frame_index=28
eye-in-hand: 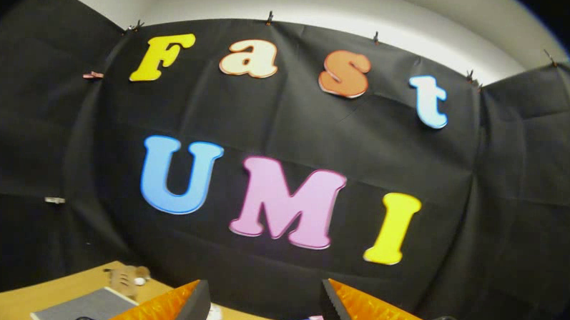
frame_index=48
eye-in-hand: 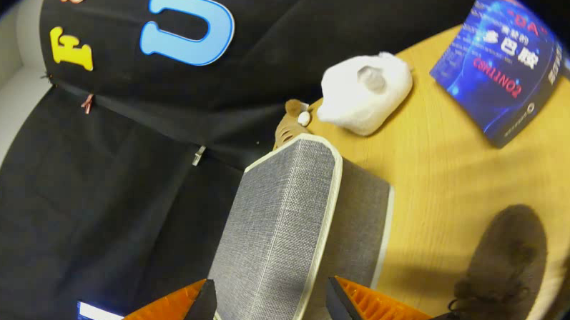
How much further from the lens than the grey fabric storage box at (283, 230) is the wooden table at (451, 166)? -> 4.6 cm.
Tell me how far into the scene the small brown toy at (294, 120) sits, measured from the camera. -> 65.2 cm.
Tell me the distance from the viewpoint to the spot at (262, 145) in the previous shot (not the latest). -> 80.6 cm.
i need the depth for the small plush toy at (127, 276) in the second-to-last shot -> 57.8 cm.
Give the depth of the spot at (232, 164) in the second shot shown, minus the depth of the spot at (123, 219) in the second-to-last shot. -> 34.5 cm.
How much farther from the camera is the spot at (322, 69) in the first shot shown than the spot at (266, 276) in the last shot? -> 66.8 cm.
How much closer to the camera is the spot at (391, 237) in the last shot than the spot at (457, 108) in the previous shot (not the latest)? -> 53.7 cm.
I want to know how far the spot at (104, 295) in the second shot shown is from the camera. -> 64.5 cm.
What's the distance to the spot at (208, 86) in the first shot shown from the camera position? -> 85.4 cm.
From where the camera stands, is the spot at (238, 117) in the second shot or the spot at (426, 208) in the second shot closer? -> The spot at (426, 208) in the second shot.
